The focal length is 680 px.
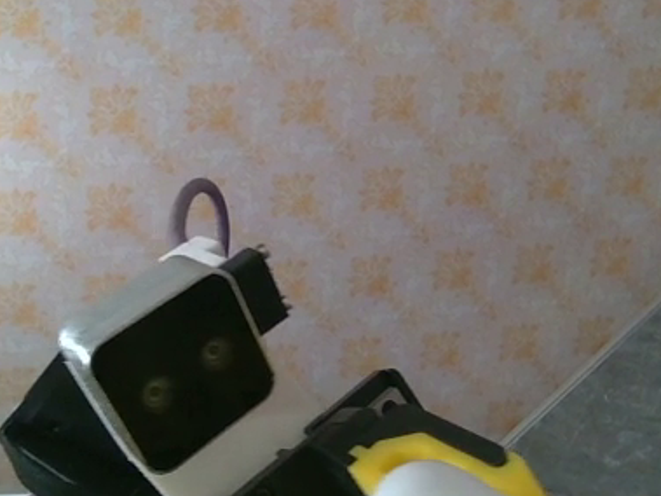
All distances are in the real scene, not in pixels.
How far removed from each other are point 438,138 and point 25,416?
0.576 metres

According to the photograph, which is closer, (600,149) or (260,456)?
(260,456)

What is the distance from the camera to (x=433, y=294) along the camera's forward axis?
77.1cm

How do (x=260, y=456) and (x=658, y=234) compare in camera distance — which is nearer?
(x=260, y=456)

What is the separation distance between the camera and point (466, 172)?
750mm

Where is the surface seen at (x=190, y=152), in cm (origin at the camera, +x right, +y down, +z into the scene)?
(-14.2, -9.6, 69.2)

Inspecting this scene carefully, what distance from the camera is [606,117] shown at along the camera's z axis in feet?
2.516

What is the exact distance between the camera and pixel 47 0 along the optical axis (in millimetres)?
642

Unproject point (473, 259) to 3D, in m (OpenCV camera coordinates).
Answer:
(0.159, 0.013, 0.771)

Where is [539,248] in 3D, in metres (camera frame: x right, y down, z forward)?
(0.236, 0.002, 0.783)

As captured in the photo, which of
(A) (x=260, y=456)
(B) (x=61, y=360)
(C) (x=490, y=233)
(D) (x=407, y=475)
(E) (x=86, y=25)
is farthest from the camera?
(C) (x=490, y=233)

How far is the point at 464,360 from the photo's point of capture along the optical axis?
79.4cm

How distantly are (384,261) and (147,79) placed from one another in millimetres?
310

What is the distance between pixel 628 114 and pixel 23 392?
72.5 cm

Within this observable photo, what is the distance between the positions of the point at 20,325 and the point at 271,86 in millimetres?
359

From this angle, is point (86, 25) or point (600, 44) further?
point (600, 44)

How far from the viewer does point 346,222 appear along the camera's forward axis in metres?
0.736

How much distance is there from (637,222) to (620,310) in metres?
0.104

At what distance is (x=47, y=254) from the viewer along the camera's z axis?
27.02 inches

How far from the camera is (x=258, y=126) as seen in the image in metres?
0.699

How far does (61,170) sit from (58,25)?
13.7 centimetres

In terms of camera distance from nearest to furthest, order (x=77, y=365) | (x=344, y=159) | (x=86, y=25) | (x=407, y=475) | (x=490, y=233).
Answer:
1. (x=407, y=475)
2. (x=77, y=365)
3. (x=86, y=25)
4. (x=344, y=159)
5. (x=490, y=233)

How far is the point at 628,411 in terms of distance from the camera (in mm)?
648
